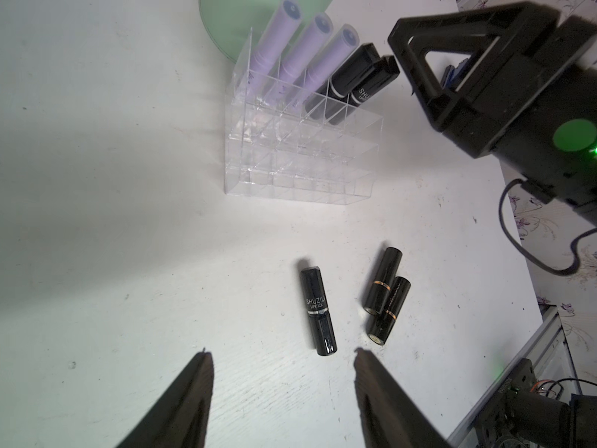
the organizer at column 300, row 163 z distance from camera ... 26.5 cm.
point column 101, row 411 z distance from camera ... 15.6 cm.
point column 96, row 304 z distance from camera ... 16.1 cm.
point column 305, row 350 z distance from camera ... 24.3 cm.
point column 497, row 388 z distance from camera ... 41.9 cm.
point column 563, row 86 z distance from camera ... 13.3 cm.
